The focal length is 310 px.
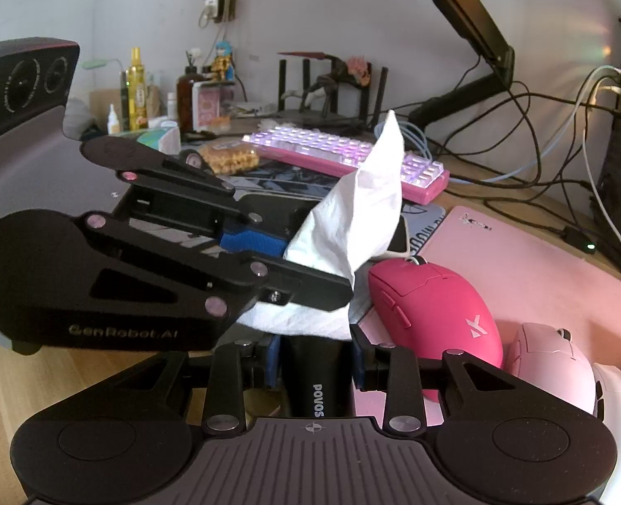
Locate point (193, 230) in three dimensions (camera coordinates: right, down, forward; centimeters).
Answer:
(-5.5, -1.1, 13.9)

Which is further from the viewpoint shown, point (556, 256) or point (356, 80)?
point (356, 80)

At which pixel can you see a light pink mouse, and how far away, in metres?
(552,366), 0.114 metres

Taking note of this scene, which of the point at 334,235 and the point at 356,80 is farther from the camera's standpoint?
the point at 356,80

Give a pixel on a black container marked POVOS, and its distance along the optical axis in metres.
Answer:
(315, 366), 0.109 metres

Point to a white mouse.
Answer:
[618,391]

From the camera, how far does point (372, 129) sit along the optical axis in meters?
0.643

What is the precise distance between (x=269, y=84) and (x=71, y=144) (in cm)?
81.5

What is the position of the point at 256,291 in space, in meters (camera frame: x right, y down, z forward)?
(-0.019, 0.014, 0.109)

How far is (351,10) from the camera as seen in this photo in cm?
56.5

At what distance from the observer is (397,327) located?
0.161 metres

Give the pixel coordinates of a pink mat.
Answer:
(524, 254)

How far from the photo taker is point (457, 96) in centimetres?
50.4

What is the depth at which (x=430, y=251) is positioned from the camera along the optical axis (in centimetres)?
26.4

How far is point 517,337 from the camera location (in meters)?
0.150

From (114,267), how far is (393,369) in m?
0.087

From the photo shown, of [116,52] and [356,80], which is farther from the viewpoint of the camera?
[116,52]

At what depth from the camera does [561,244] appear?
30.1cm

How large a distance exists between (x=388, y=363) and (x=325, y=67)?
0.772 meters

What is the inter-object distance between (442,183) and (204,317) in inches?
14.55

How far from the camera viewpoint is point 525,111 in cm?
43.6

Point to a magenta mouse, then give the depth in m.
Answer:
(433,307), 0.151 m

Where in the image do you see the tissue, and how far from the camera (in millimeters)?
[359, 213], 120 millimeters
